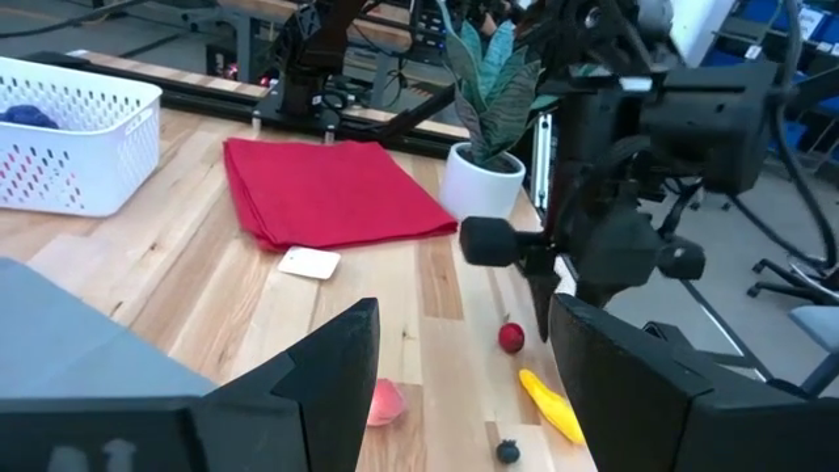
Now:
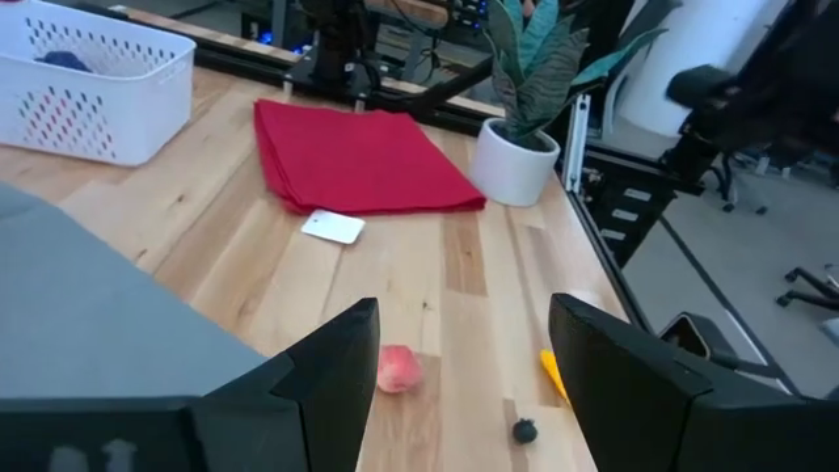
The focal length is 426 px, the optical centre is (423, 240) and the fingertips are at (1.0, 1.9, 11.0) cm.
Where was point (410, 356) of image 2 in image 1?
[392, 388]
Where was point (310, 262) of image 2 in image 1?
[288, 301]
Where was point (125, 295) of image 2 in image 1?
[102, 349]
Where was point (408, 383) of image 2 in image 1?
[391, 415]
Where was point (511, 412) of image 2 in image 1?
[494, 434]
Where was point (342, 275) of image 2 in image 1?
[321, 312]
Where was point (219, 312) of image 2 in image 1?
[199, 360]
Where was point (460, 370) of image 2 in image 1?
[442, 396]
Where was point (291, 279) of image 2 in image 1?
[270, 320]
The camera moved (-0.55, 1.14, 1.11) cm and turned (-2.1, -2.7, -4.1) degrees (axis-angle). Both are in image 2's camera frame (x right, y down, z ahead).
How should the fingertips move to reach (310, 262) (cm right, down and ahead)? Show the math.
Same point in image 1: (288, 301)
Lens distortion: small, but the point shifts too little to triangulate reliably
Estimated depth ≈ 34.9 cm
Right of the camera = (x − centre x) × depth ÷ focal length = (310 − 423) × 34.9 ÷ 426 = -9.3 cm
Down from the camera = (y − centre y) × depth ÷ focal length = (262 − 240) × 34.9 ÷ 426 = 1.8 cm
From the fingertips = (right, down, depth) − fingertips = (-9.3, 1.8, 34.9) − (1.0, 1.9, 11.0) = (-10.3, -0.1, 23.9) cm
Between the fingers? no
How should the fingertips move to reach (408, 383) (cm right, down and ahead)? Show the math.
Same point in image 1: (391, 415)
Lens distortion: small
With the camera's turn undone = (391, 415) rotated by (2.1, 2.7, 4.1) degrees = (400, 395)
Disparity in y = 395 − 383 = 12 px
Pixels from centre = 395 − 240 = 155 px
Depth = (focal length × move down − pixels from centre × move ahead) ÷ disparity = (426 × 1.14 − 155 × 1.11) ÷ 12 = (485.64 − 172.05) ÷ 12 = 313.59 ÷ 12 = 26.1 cm
Right of the camera = (x − centre x) × depth ÷ focal length = (408 − 423) × 26.1 ÷ 426 = -0.9 cm
Down from the camera = (y − centre y) × depth ÷ focal length = (383 − 240) × 26.1 ÷ 426 = 8.8 cm
From the fingertips = (right, down, depth) − fingertips = (-0.9, 8.8, 26.1) − (1.0, 1.9, 11.0) = (-1.9, 6.9, 15.1) cm
Between the fingers? no
